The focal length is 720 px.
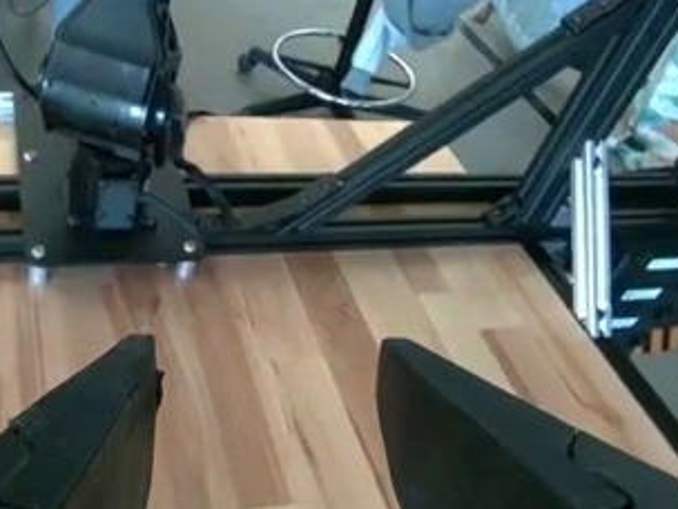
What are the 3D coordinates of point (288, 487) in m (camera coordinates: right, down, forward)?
(-0.030, 0.136, 0.425)

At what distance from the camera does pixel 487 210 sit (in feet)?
2.137

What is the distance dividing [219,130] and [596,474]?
0.628 meters

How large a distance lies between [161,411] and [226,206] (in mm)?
174

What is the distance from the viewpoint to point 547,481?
0.069 m

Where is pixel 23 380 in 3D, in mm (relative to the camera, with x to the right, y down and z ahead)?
(-193, 78, 418)

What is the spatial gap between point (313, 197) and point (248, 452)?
0.204 metres

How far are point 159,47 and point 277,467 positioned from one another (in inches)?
10.26

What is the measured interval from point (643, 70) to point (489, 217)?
0.160 meters

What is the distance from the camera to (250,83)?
7.135 feet

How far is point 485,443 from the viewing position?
7.8 cm

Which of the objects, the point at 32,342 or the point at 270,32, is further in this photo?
the point at 270,32

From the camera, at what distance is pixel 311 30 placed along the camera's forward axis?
8.287ft

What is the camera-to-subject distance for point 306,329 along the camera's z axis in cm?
52.1

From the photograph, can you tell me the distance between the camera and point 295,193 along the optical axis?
2.001 ft

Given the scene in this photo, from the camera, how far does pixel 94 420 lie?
0.073 metres

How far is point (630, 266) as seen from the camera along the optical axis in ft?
2.415

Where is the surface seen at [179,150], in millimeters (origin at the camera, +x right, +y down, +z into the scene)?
(-110, -71, 486)

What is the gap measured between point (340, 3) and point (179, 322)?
2.516m

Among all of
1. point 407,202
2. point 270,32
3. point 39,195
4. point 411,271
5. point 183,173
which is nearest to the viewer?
point 39,195

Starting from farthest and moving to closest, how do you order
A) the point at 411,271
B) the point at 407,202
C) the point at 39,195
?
the point at 407,202 → the point at 411,271 → the point at 39,195

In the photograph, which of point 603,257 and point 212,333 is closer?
point 212,333

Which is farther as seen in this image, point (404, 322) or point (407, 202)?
point (407, 202)
